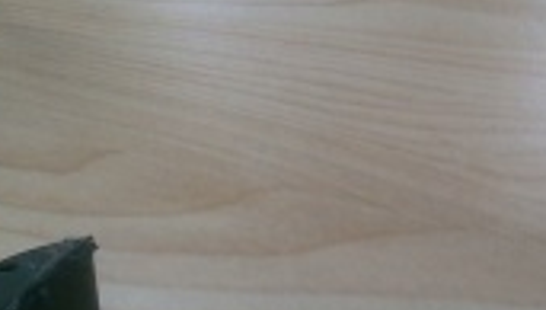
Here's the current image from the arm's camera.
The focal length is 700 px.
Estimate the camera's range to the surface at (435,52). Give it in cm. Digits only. 23.8
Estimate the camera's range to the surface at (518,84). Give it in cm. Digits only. 22.1
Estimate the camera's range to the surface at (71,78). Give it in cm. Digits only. 25.7
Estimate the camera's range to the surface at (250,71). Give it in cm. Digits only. 24.5
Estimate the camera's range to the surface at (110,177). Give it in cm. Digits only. 21.9
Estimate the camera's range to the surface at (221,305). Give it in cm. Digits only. 17.9
